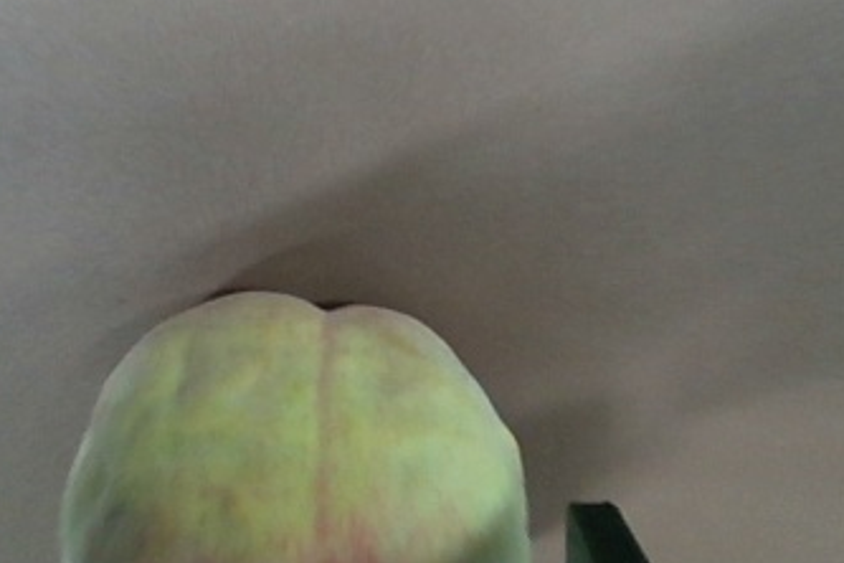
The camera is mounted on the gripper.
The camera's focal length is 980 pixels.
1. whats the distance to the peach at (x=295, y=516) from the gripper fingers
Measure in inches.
About 1.5 inches.
